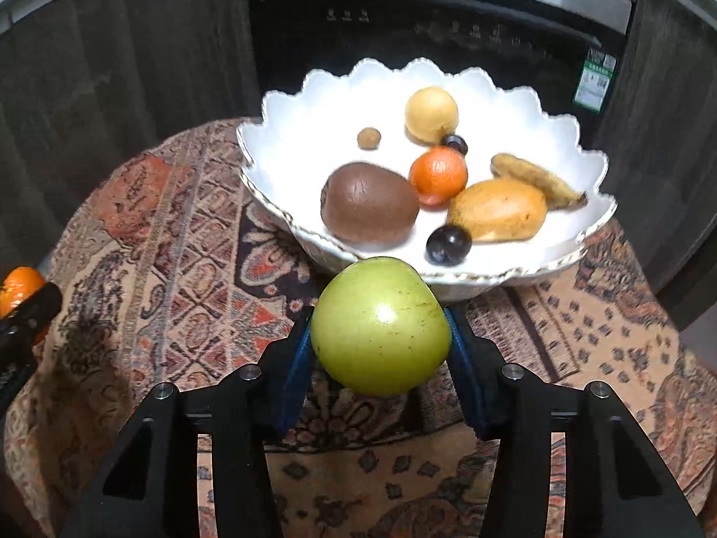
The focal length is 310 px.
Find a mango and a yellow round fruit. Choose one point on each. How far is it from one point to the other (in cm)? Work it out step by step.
Mango: at (499, 211), depth ~ 19.7 cm
Yellow round fruit: at (431, 115), depth ~ 26.9 cm
Gap in the image plane ~ 9.8 cm
Depth gap = 26.9 - 19.7 = 7.2 cm
Straight-line distance = sqrt(gap in the image plane**2 + depth gap**2) = sqrt(9.8**2 + 7.2**2) = 12.2 cm
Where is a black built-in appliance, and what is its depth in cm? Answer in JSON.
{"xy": [426, 31], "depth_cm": 36.2}
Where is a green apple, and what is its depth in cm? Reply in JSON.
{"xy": [379, 327], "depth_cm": 8.6}
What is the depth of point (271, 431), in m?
0.06
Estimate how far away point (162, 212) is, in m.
0.24
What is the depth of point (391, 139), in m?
0.30
